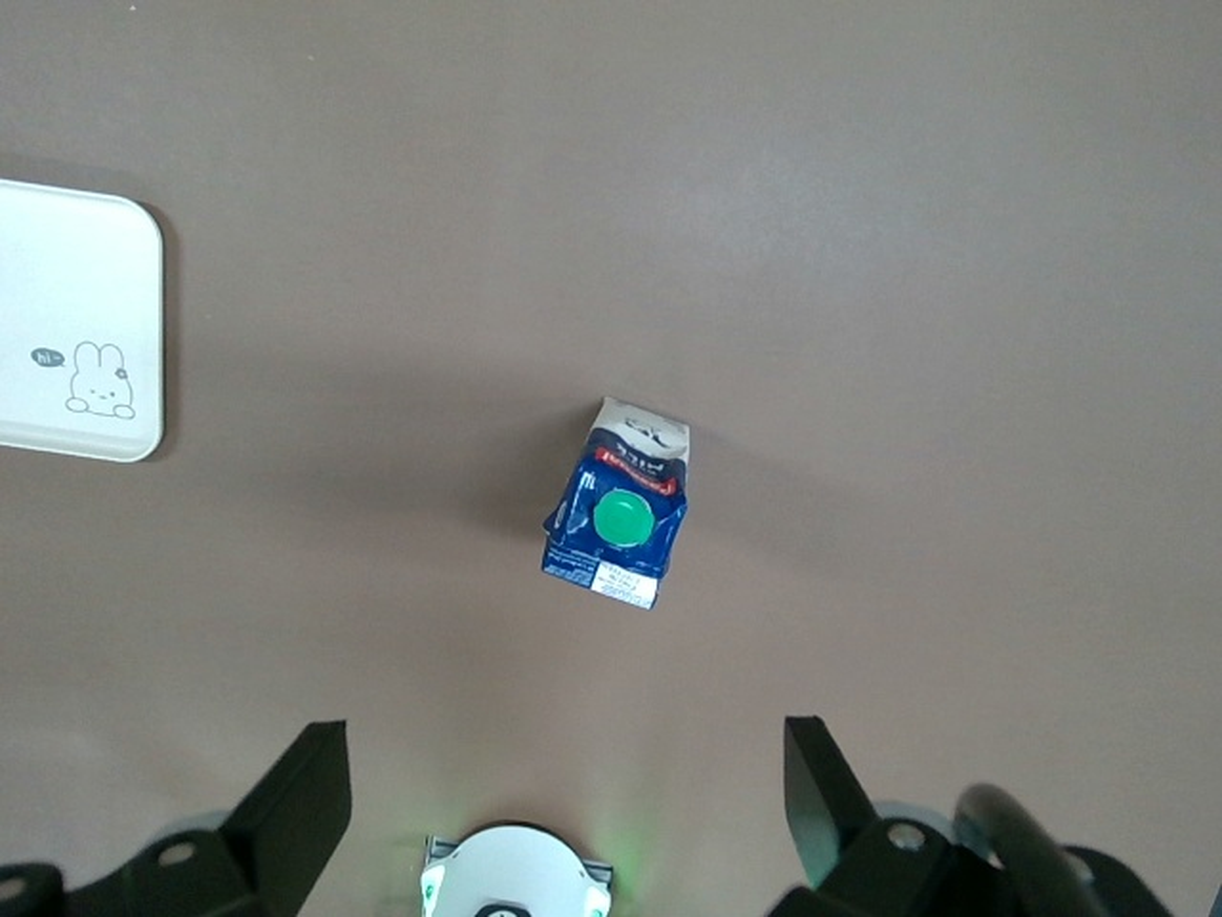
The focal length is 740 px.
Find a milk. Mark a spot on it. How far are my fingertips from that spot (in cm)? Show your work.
Where the fingertips would meet: at (566, 730), depth ≈ 16.4 cm
Milk: at (623, 524), depth ≈ 42.9 cm
Forward = object depth - fingertip depth = 42.9 - 16.4 = 26.5 cm
Right of the fingertips ≈ 1.5 cm
Down from the fingertips ≈ -2.3 cm
Total distance = √(forward² + right² + down²) = √(26.5² + 1.5² + (-2.3)²) = 26.6 cm
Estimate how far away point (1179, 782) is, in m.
0.690
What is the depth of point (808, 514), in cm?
64.0
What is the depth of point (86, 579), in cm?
68.2
